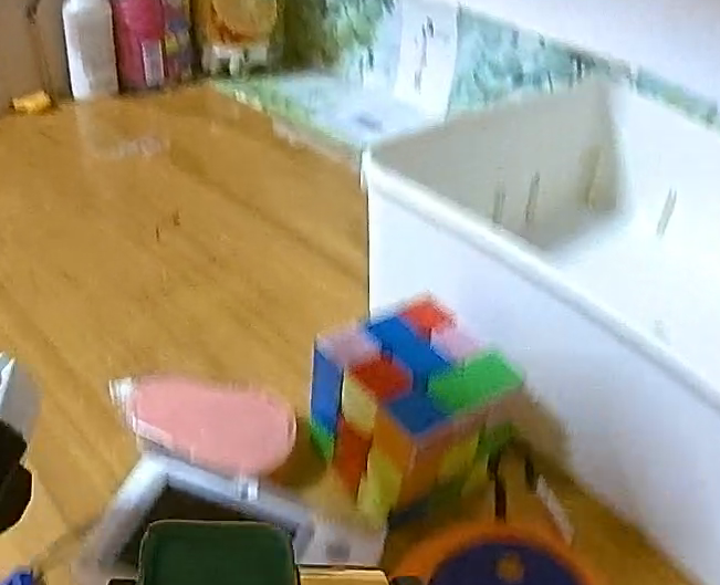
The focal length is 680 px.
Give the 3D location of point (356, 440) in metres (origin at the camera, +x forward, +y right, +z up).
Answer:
(0.230, -0.001, -0.051)

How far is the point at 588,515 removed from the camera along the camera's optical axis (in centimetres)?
25.0

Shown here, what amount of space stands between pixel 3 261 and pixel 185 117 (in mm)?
216

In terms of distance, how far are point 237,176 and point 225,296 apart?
0.435 ft

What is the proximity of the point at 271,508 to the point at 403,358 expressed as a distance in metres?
0.07

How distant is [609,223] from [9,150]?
1.427 ft

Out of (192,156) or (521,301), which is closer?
(521,301)

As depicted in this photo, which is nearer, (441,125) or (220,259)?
(441,125)

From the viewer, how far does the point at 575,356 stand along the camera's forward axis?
0.756ft

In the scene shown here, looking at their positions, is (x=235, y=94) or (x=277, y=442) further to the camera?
(x=235, y=94)

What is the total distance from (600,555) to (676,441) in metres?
0.06

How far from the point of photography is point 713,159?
1.253ft

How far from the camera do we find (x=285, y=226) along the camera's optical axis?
15.58 inches

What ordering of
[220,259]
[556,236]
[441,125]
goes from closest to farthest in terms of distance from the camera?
[441,125] < [220,259] < [556,236]

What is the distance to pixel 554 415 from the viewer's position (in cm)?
25.2

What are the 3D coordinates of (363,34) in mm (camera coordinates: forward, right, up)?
(574, 8, 228)

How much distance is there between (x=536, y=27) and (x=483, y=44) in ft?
0.17

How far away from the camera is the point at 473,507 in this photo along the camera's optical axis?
248 mm

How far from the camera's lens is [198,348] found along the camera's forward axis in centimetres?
30.5

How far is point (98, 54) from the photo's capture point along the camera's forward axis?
0.54 meters

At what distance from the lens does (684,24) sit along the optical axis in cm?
37.2

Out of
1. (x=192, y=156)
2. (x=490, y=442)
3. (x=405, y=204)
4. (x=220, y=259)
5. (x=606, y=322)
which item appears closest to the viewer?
(x=606, y=322)

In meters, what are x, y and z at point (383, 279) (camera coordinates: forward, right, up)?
(0.297, 0.010, 0.006)
